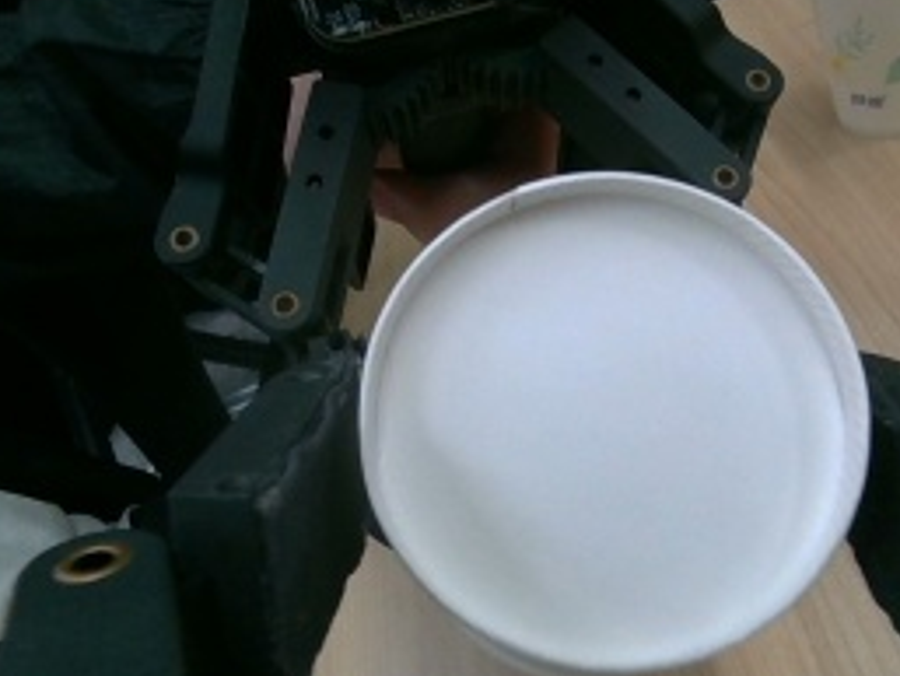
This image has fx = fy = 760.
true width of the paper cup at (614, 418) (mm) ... 54
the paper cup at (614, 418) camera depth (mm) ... 83
